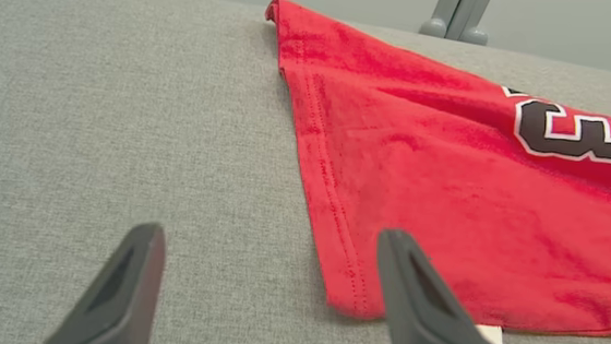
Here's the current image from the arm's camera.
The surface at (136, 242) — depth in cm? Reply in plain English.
9.4 cm or so.
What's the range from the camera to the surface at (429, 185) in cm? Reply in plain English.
It's roughly 28.8 cm from the lens.
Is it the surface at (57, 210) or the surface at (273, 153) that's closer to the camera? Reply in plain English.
That's the surface at (57, 210).
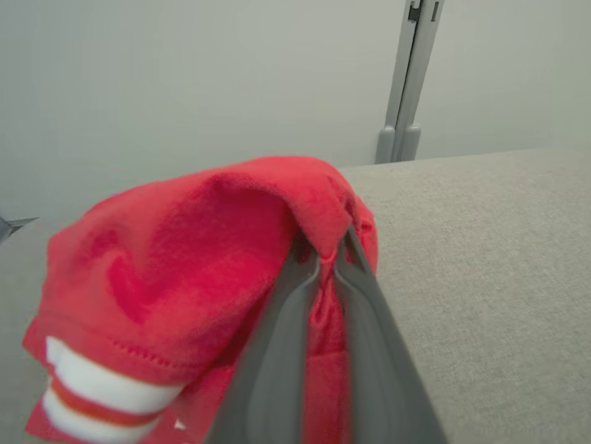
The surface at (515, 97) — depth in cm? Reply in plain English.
68.1 cm or so.
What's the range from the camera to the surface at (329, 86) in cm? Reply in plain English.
It's roughly 62.3 cm from the lens.
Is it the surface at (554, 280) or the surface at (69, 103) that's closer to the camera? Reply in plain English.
That's the surface at (554, 280).
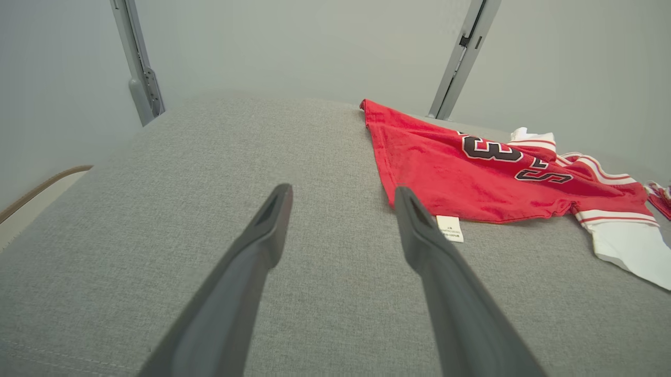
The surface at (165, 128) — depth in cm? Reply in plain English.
37.4 cm or so.
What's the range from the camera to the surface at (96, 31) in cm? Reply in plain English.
It's roughly 58.2 cm from the lens.
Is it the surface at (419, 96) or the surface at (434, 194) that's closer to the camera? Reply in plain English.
That's the surface at (434, 194).
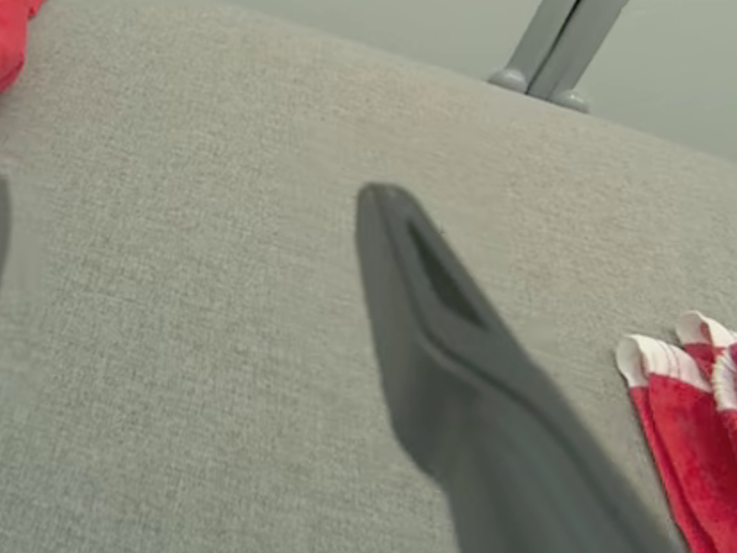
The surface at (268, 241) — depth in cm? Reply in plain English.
34.4 cm or so.
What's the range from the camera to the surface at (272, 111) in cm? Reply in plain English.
It's roughly 41.7 cm from the lens.
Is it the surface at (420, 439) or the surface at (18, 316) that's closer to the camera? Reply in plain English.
That's the surface at (420, 439).
